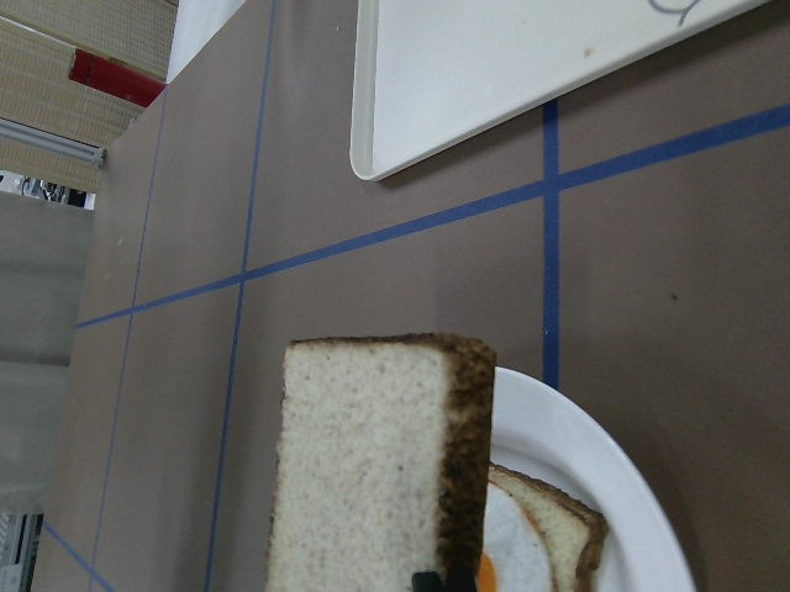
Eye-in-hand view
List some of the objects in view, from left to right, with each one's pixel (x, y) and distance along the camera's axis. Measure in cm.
- red object: [98, 73], 112.0 cm
- white tray: [431, 75], 43.5 cm
- fried egg: [515, 558], 27.3 cm
- white plate: [537, 431], 28.0 cm

